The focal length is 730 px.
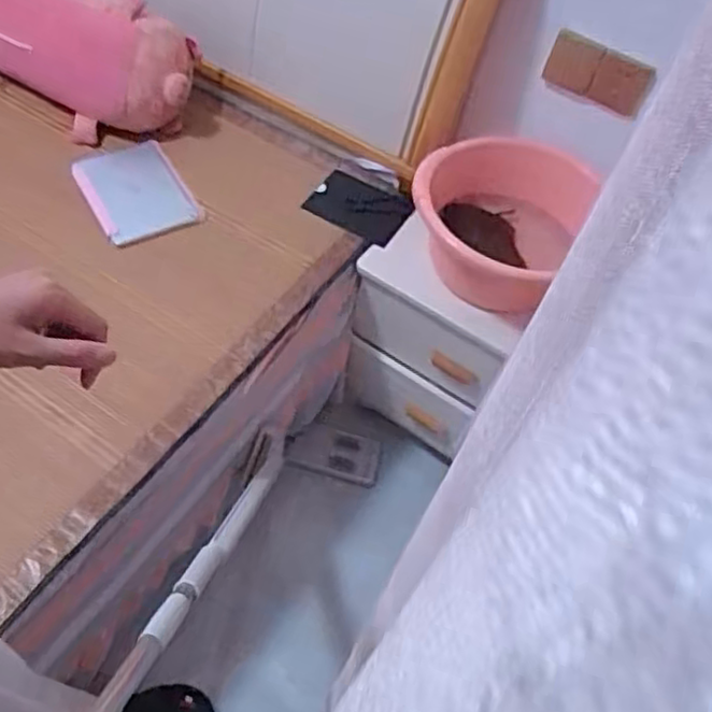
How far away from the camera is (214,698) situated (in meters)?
1.275

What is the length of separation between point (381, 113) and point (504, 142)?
345mm

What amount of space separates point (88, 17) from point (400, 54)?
61.9cm

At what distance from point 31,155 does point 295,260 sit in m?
0.602

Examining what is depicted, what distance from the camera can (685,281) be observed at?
640mm

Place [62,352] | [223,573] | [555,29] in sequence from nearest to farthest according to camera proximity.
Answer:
[62,352] < [555,29] < [223,573]

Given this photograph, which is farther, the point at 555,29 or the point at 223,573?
the point at 223,573

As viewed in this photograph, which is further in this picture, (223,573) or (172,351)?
(223,573)

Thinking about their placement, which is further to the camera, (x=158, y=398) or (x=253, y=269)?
(x=253, y=269)

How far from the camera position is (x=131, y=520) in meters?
1.096

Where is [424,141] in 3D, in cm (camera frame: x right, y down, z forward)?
(14.0, -45.4, 160.7)

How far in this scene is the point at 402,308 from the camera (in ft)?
4.508

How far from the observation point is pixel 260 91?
1586 millimetres

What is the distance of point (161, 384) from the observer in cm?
113.8

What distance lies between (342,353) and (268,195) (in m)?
0.350

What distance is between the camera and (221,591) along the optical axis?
1428 mm

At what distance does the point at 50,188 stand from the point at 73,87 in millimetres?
234

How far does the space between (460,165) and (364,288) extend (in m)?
0.297

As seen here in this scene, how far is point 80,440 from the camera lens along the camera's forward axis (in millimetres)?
1063

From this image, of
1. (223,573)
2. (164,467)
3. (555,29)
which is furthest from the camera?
(223,573)

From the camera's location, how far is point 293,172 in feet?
4.834

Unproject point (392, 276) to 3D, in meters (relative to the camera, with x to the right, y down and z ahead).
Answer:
(0.062, -0.141, 1.350)

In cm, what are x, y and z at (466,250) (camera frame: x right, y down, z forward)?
(17.3, -16.8, 121.3)
